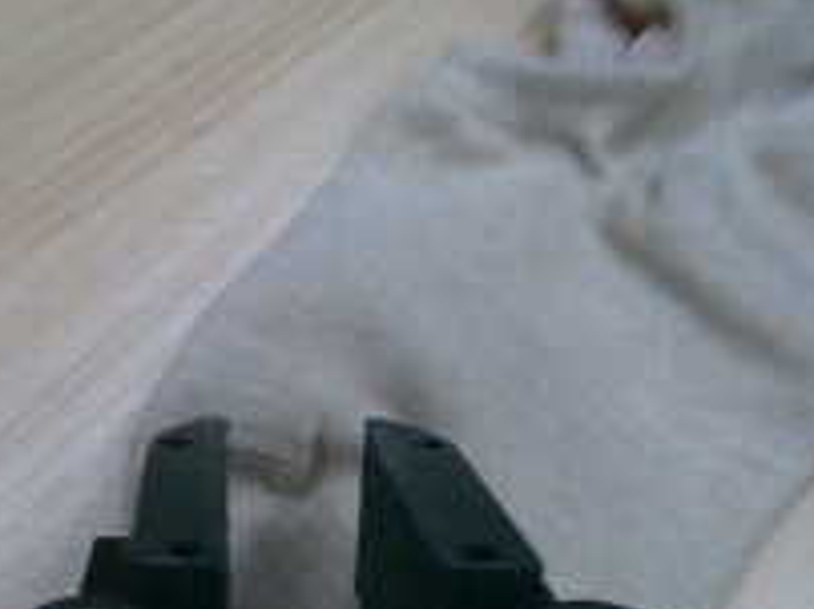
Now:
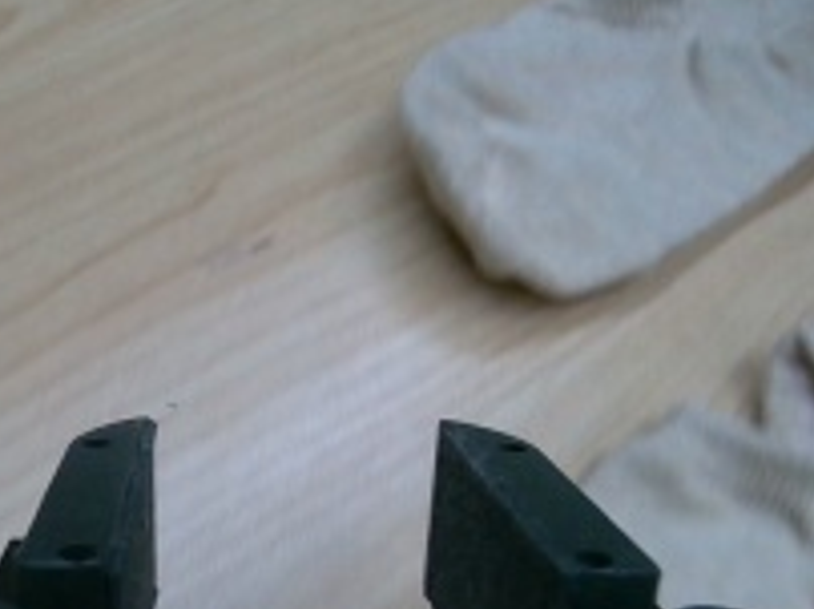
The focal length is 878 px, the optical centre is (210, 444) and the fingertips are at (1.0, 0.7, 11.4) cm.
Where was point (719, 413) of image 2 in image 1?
[493, 44]
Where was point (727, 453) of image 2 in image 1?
[502, 87]
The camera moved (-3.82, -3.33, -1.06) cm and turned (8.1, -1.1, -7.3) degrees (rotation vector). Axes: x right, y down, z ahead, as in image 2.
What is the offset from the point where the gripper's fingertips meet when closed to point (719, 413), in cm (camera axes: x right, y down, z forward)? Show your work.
In image 1: (493, 44)
Lens distortion: small
Without the rotation = (493, 44) rotated by (-8.1, 1.1, 7.3) degrees = (536, 221)
Shift in y = 221 − 413 = -192 px
Pixels from centre = 221 − 444 = -223 px
Depth = (focal length × move down − pixels from centre × move ahead) ÷ shift = (878 × (-3.33) − (-223) × (-1.06)) ÷ (-192) = (-2923.74 − 236.38) ÷ (-192) = -3160.12 ÷ (-192) = 16.5 cm
Right of the camera = (x − centre x) × depth ÷ focal length = (719 − 210) × 16.5 ÷ 878 = 9.6 cm
Down from the camera = (y − centre y) × depth ÷ focal length = (413 − 444) × 16.5 ÷ 878 = -0.6 cm
From the fingertips = (right, down, depth) − fingertips = (9.6, -0.6, 16.5) − (1.0, 0.7, 11.4) = (8.6, -1.3, 5.1) cm
Would the fingertips close on that exact spot? no
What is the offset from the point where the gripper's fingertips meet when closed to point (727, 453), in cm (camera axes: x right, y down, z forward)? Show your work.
In image 1: (502, 87)
Lens distortion: small
Without the rotation = (502, 87) rotated by (-8.1, 1.1, 7.3) degrees = (542, 261)
Shift in y = 261 − 453 = -192 px
Pixels from centre = 261 − 444 = -183 px
Depth = (focal length × move down − pixels from centre × move ahead) ÷ shift = (878 × (-3.33) − (-183) × (-1.06)) ÷ (-192) = (-2923.74 − 193.98) ÷ (-192) = -3117.72 ÷ (-192) = 16.2 cm
Right of the camera = (x − centre x) × depth ÷ focal length = (727 − 210) × 16.2 ÷ 878 = 9.5 cm
Down from the camera = (y − centre y) × depth ÷ focal length = (453 − 444) × 16.2 ÷ 878 = 0.2 cm
From the fingertips = (right, down, depth) − fingertips = (9.5, 0.2, 16.2) − (1.0, 0.7, 11.4) = (8.5, -0.5, 4.8) cm
Would the fingertips close on that exact spot? no
